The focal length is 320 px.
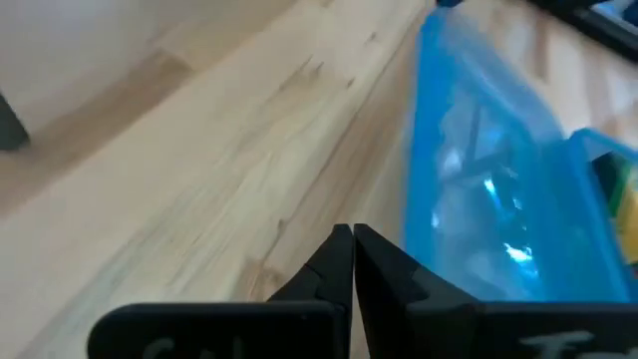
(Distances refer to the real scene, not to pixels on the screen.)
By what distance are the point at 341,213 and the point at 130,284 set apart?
109 mm

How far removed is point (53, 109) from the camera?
167mm

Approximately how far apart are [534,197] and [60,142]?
303 mm

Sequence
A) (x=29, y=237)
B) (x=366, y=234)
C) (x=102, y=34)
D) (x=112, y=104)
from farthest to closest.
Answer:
(x=102, y=34)
(x=112, y=104)
(x=29, y=237)
(x=366, y=234)

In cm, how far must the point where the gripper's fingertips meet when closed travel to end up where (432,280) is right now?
4.4

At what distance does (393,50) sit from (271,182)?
0.647ft

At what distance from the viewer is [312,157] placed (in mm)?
204

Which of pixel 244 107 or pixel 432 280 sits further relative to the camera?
pixel 244 107

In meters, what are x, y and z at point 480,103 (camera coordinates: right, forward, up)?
(0.144, 0.291, 0.072)

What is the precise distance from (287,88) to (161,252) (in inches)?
5.48

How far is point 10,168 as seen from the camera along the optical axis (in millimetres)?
145

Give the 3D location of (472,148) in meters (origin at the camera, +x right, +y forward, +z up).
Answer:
(0.118, 0.254, 0.027)

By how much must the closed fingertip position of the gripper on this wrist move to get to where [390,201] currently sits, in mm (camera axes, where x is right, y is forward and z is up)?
(33, 94, 7)

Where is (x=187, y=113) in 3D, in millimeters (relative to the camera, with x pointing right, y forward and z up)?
(-80, 192, 42)

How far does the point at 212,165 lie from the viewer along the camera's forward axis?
0.179 meters

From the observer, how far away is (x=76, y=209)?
0.474 ft

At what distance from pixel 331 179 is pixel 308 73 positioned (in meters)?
0.097

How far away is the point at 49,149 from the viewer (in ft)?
0.510

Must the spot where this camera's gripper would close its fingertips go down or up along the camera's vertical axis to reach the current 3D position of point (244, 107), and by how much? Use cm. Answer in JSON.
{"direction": "up", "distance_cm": 6.8}

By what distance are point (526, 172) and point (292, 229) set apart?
19.8 centimetres

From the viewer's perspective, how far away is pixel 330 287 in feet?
0.210

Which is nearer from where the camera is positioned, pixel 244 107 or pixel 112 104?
pixel 112 104

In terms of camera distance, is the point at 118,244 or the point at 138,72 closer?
the point at 118,244

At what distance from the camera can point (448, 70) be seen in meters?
0.304

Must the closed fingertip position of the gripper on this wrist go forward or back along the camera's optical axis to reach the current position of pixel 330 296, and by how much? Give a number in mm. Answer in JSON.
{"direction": "back", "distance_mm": 49}

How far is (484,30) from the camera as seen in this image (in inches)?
15.52

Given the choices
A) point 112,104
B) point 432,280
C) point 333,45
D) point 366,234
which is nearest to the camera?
point 432,280
